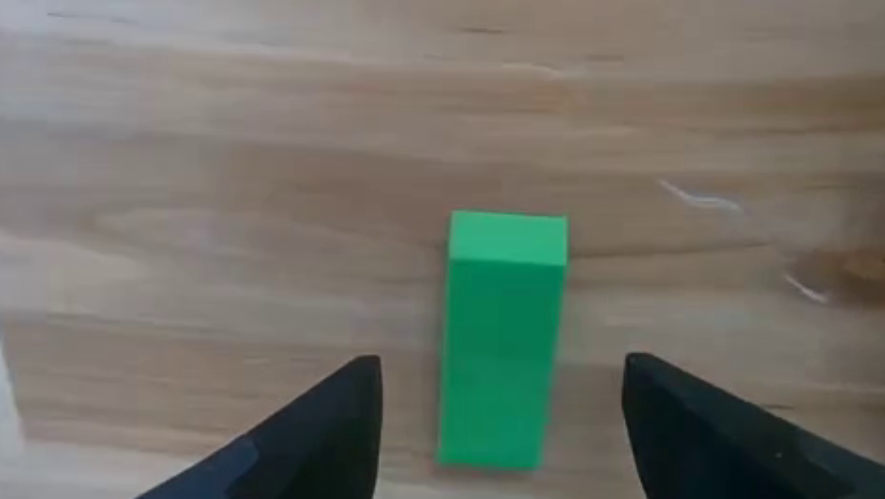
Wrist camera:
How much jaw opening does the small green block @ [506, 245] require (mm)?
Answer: Approx. 19 millimetres
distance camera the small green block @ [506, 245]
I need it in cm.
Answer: Approx. 10.3 centimetres
